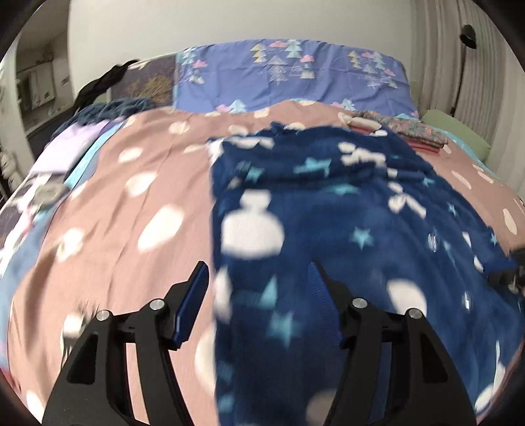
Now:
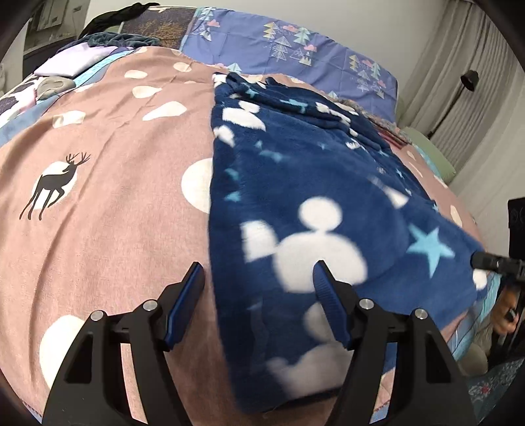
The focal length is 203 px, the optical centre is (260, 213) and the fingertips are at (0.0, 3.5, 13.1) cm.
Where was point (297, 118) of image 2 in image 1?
[320, 187]
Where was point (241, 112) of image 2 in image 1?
[246, 218]
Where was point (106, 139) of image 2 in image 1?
[107, 284]
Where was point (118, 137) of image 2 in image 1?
[118, 280]
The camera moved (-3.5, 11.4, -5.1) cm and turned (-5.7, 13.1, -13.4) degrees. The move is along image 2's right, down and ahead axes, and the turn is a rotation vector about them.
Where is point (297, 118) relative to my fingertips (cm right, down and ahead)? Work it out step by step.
Match in image 1: (320, 187)
Lens distortion: too large to triangulate
Depth ~ 30.1 cm
Right of the camera ~ 6.0 cm
Down from the camera ~ -15.6 cm
Offset = (right, down, depth) - fingertips = (6.0, -15.6, 30.1) - (0.0, 3.5, 13.1) = (6.0, -19.1, 17.0) cm
Is that point where the fingertips would close? no
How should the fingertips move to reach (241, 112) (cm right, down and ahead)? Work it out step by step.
Match in image 1: (246, 218)
Lens distortion: too large to triangulate
Depth ~ 24.6 cm
Right of the camera ~ -2.5 cm
Down from the camera ~ -13.5 cm
Offset = (right, down, depth) - fingertips = (-2.5, -13.5, 24.6) - (0.0, 3.5, 13.1) = (-2.5, -17.0, 11.5) cm
Is that point where the fingertips would close? no
